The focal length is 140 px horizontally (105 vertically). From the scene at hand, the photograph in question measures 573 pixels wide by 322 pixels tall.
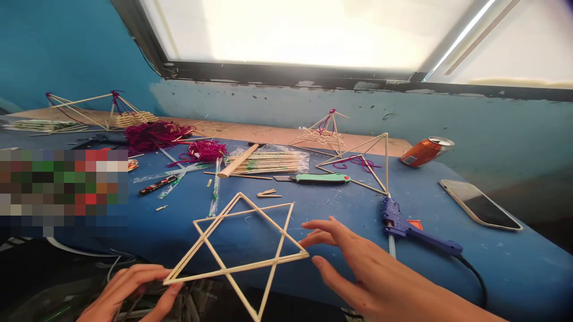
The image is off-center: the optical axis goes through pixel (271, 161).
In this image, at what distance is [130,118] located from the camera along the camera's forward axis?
1.825 feet

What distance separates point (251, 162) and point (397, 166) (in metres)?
0.46

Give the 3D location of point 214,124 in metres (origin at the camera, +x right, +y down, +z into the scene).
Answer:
(-0.272, -0.231, 0.673)

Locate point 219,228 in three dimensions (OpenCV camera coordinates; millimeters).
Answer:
(-101, 170, 269)

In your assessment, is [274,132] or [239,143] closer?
[239,143]

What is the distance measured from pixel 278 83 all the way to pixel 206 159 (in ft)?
1.57

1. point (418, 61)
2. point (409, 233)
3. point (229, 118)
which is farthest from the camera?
point (229, 118)

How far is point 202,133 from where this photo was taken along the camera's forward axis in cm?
58.5

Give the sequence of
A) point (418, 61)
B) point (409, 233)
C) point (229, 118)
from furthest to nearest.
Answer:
1. point (229, 118)
2. point (418, 61)
3. point (409, 233)

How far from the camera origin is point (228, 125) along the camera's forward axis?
67.2 cm

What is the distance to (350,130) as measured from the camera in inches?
27.12

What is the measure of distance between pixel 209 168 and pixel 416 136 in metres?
0.92

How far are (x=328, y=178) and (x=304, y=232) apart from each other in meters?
0.18

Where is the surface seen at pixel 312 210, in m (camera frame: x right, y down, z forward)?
(0.090, 0.144, 0.311)

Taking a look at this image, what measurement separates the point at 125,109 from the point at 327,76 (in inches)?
30.92

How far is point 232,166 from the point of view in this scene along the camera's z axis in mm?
343

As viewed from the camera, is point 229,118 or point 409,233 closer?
point 409,233

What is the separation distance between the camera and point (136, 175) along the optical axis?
37.3cm

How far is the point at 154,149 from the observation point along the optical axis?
475 millimetres

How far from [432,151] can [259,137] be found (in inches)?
21.09

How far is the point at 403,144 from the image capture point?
0.59 metres

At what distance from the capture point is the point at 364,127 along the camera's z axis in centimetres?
66.5
